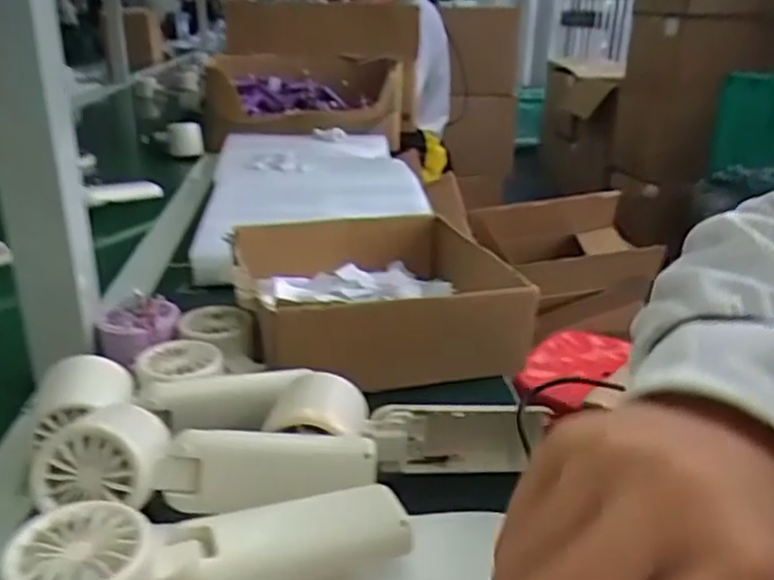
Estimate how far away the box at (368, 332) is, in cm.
57.4
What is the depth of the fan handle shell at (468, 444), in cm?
41.4
